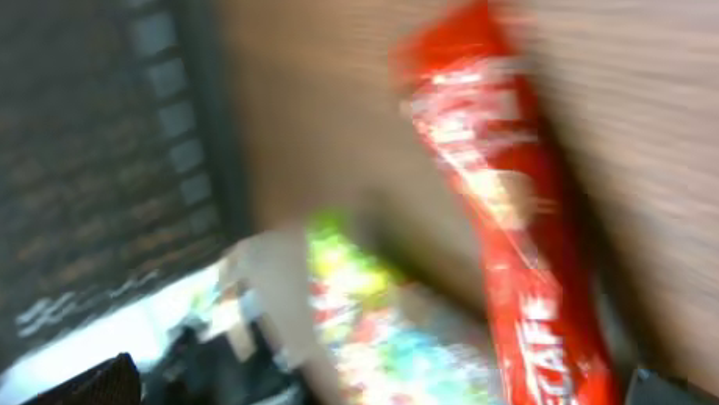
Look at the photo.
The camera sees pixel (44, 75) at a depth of 364 millimeters.
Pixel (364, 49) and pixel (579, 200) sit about 105 millimeters from each other.
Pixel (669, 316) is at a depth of 109 millimeters.
